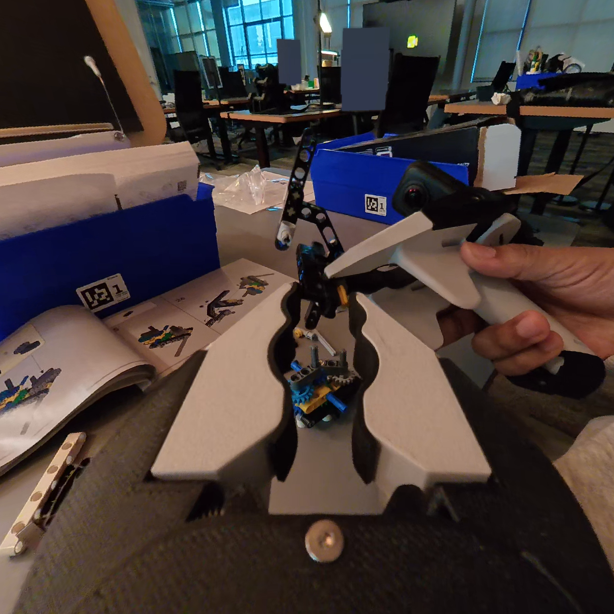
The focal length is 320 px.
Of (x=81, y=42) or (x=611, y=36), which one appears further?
(x=611, y=36)

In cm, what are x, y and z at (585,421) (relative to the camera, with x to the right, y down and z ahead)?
(19.9, 8.1, 20.8)

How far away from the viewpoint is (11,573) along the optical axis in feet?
0.543

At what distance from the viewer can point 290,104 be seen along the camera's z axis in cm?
250.7

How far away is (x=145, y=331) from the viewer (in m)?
0.320

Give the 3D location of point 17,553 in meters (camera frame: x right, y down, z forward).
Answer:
(-0.146, 0.127, 0.170)

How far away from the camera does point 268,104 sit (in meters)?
2.371

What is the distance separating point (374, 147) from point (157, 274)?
15.19 inches

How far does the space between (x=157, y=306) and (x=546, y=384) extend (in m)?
0.351

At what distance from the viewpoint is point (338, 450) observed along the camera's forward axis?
20.4cm

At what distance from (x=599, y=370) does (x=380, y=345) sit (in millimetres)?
151

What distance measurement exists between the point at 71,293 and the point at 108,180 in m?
0.109

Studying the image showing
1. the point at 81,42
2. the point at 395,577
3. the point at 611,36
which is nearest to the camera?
the point at 395,577

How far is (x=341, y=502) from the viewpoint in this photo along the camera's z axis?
0.177 m

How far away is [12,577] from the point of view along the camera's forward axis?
16.4 cm

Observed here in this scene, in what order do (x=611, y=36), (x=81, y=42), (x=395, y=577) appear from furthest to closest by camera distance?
(x=611, y=36) > (x=81, y=42) > (x=395, y=577)

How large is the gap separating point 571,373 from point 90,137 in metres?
0.539

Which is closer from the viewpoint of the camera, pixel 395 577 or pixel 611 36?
pixel 395 577

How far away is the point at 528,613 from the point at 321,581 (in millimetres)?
28

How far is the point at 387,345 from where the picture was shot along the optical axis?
9.6 cm

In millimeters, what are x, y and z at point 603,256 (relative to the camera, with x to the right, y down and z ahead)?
(162, -27, 164)

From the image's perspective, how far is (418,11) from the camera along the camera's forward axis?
494.1 centimetres
